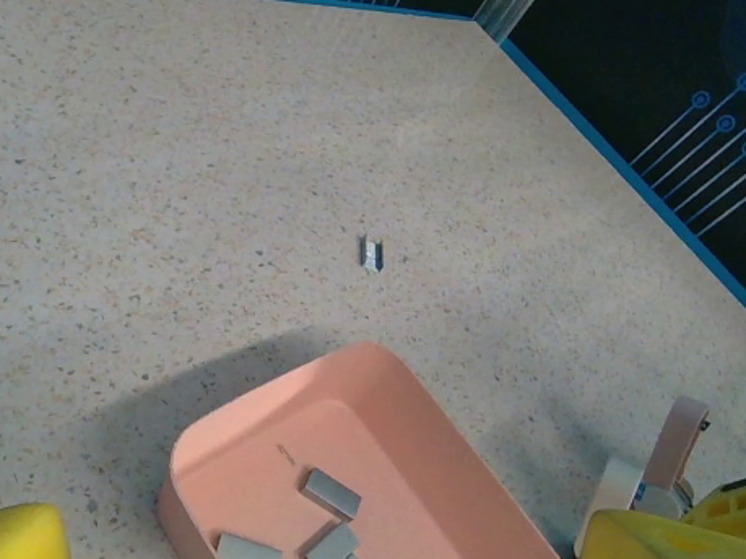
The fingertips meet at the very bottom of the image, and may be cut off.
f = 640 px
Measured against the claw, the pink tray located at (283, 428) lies left.
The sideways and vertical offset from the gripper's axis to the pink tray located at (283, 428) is 1.9 centimeters left and 11.2 centimeters down.
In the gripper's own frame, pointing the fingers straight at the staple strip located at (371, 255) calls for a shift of 3.0 centimeters right and 8.0 centimeters down.
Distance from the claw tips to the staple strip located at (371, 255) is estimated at 32.1 centimeters.
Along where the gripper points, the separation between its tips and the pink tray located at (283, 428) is 17.4 centimeters.
